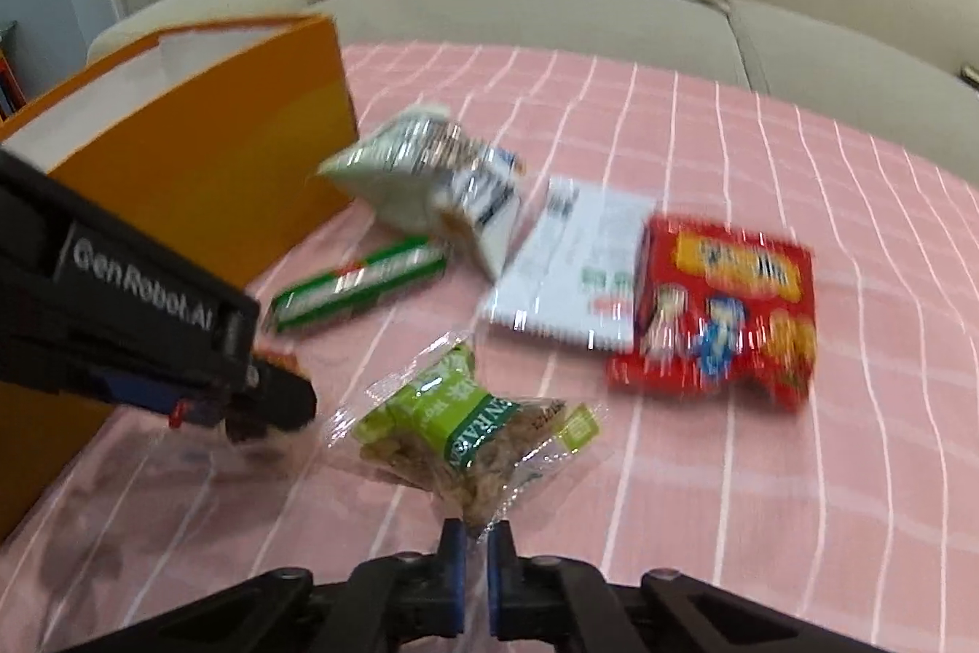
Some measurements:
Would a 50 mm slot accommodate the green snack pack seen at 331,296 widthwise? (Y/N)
Y

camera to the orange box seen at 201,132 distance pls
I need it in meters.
0.194 m

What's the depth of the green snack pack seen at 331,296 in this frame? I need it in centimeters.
23.1 cm

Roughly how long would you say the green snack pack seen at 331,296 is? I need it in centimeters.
8.8 cm

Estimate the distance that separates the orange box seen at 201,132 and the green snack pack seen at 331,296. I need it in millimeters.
99 mm

